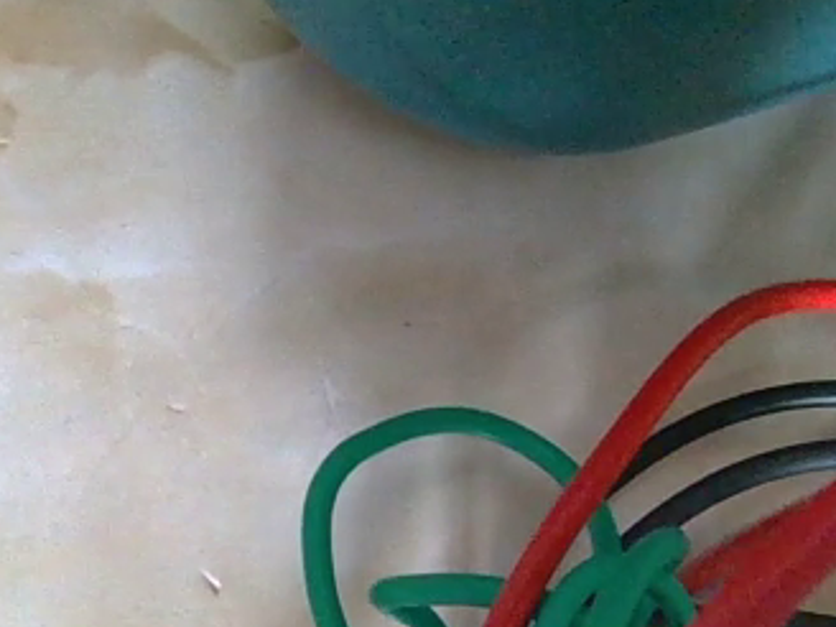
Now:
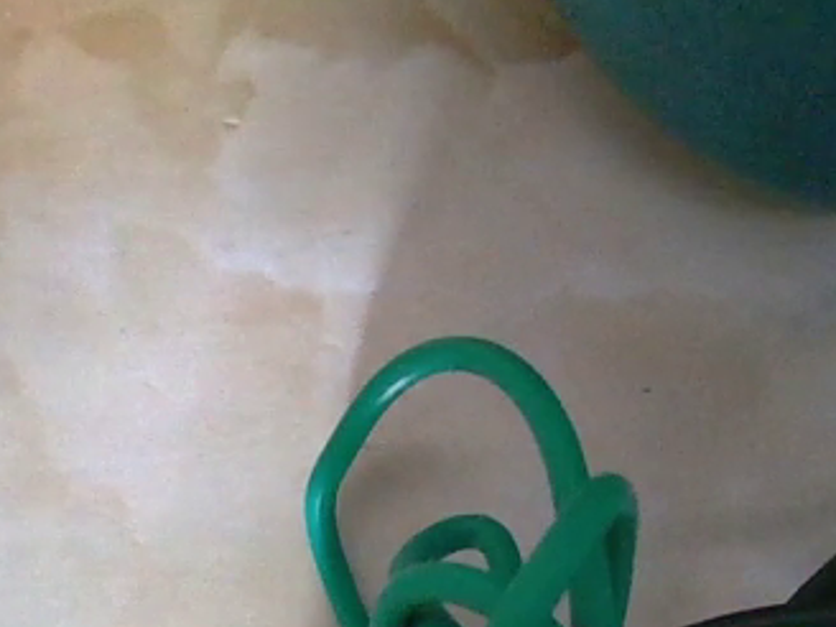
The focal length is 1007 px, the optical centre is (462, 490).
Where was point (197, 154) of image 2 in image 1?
out of view
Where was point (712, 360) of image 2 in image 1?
[459, 290]
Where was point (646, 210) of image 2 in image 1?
[383, 172]
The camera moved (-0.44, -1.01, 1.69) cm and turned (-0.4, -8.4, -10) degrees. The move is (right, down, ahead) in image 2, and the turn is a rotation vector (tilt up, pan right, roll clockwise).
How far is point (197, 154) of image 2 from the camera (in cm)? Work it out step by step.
Match in image 1: out of view, so can't triangulate
Estimated depth ~ 10.7 cm
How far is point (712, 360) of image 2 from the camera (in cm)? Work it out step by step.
Match in image 1: (459, 290)
Lens distortion: small
With the camera's turn undone = (459, 290) rotated by (0.4, 8.4, 10) degrees = (643, 296)
Parallax in x = 643 - 712 = -69 px
Pixels from centre = 643 - 462 = 181 px
Depth = (focal length * move right - pixels from centre * move ahead) / parallax = (1007 * (-0.44) - 181 * 1.69) / (-69) = (-443.08 - 305.89) / (-69) = -748.97 / (-69) = 10.9 cm
